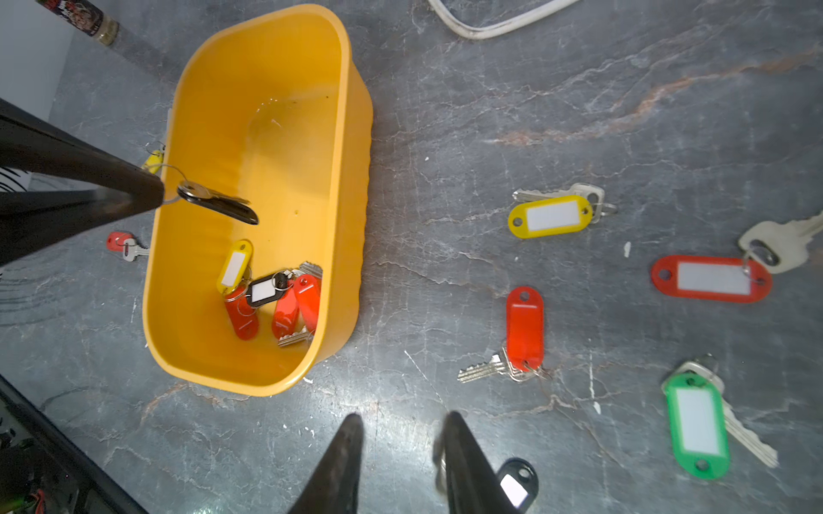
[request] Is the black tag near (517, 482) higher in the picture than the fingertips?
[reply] No.
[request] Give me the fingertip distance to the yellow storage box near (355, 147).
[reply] It's 16.0 centimetres.
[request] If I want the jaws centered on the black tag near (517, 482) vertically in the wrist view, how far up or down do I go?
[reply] I'd say 10.8 centimetres down.
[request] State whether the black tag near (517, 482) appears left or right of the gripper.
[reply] Right for the black tag near (517, 482).
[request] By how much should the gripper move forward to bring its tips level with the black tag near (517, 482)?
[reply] Approximately 3.8 centimetres.
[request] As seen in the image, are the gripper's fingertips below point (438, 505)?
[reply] No.
